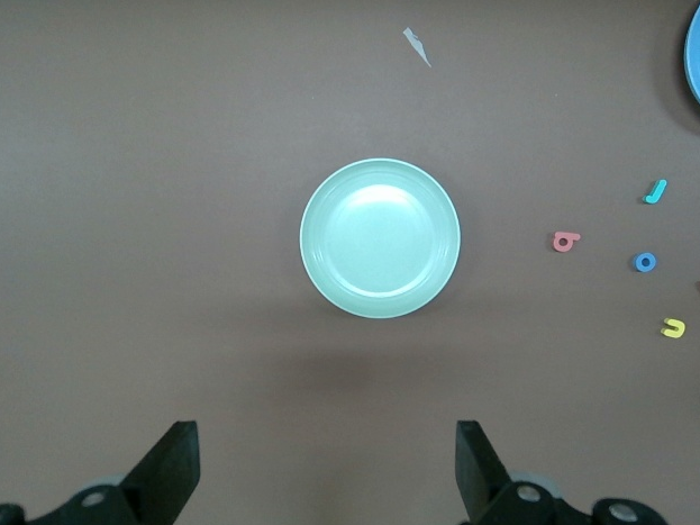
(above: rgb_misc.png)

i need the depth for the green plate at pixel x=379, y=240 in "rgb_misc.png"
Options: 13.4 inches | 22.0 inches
22.0 inches
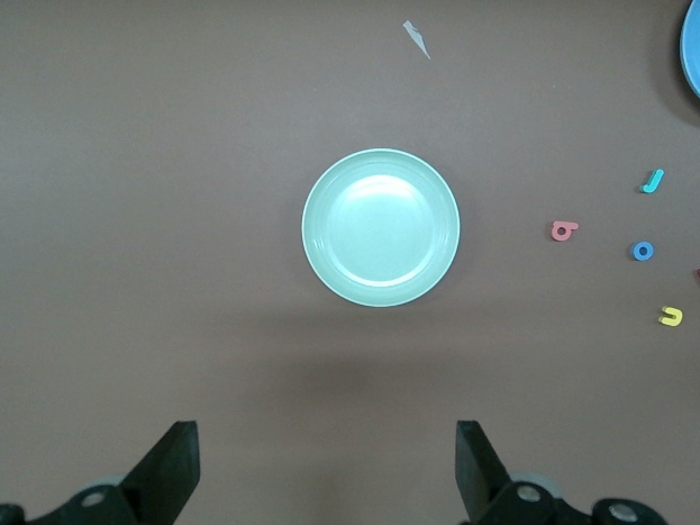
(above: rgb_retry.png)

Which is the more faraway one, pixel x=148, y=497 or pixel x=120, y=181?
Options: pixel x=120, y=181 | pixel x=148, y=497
pixel x=120, y=181
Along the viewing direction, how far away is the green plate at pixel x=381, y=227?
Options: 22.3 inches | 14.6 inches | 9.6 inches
22.3 inches
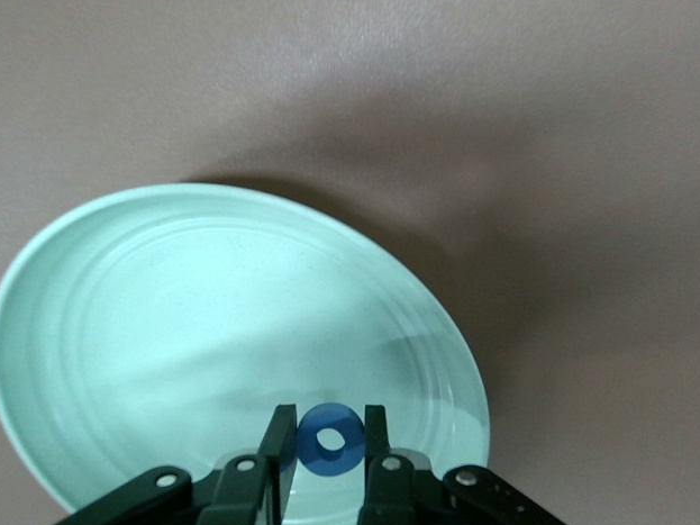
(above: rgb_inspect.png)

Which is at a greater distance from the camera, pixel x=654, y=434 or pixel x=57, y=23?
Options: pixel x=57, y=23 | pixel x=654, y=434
pixel x=654, y=434
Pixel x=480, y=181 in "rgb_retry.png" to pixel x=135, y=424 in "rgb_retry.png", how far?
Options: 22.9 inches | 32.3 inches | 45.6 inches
22.9 inches
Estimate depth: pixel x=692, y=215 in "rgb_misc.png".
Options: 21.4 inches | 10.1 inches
21.4 inches
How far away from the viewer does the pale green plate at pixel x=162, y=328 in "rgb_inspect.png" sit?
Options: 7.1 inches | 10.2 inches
7.1 inches
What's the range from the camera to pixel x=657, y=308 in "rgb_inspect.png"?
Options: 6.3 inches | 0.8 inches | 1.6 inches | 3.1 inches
6.3 inches
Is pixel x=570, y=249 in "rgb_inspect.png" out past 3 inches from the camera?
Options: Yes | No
Yes
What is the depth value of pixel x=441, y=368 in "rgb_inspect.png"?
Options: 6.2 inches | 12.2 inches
6.2 inches
